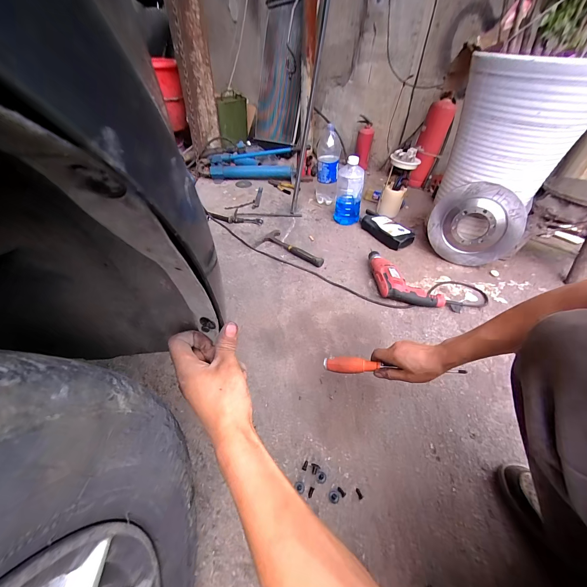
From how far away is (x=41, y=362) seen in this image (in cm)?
14.8

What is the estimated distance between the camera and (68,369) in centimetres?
15.8

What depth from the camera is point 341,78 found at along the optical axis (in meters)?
1.589

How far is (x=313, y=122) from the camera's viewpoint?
1821mm

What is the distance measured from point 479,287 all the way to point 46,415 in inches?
42.76

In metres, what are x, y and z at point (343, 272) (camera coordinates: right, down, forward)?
(0.179, -0.074, 0.977)

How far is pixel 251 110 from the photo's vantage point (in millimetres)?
2086

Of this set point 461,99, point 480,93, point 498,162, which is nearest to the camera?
point 480,93

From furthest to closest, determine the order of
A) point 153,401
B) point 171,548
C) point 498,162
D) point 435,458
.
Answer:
point 498,162 > point 435,458 > point 171,548 > point 153,401

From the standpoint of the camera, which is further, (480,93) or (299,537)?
(480,93)

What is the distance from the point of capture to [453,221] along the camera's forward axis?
96.7 cm

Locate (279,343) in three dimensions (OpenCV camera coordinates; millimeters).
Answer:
(-37, 134, 729)

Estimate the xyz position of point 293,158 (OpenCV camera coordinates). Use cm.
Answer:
(0.1, -87.7, 178.0)

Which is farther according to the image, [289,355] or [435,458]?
[289,355]

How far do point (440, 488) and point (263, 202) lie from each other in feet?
4.090

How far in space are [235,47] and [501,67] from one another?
74.63 inches

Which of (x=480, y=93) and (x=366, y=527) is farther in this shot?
(x=480, y=93)

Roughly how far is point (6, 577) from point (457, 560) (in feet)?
1.839

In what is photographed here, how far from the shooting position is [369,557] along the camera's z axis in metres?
0.421

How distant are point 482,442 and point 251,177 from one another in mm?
1524

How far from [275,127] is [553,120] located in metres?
1.847

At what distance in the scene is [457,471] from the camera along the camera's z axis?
0.509m

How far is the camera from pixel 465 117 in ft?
2.780
